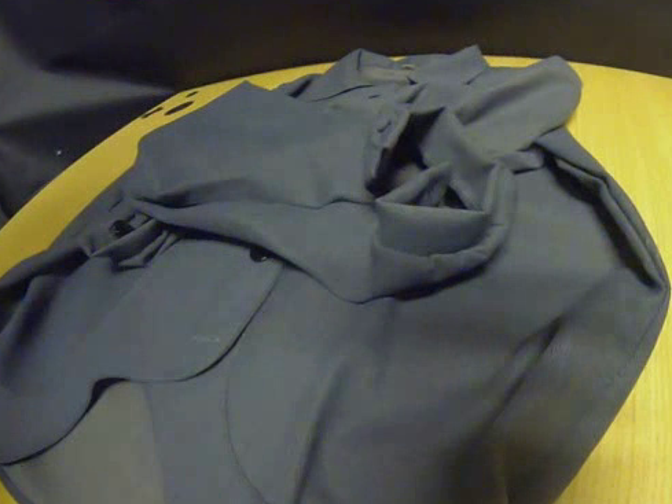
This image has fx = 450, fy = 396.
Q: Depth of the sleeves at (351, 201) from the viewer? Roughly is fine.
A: around 29 cm
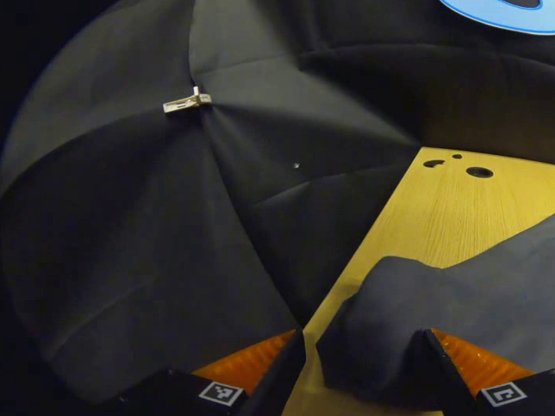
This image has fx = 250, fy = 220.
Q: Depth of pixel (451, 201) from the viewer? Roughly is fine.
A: around 32 cm
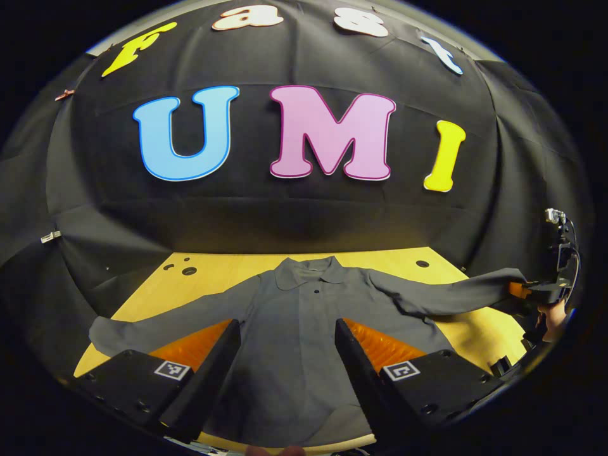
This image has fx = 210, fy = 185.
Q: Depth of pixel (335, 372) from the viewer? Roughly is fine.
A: around 29 cm
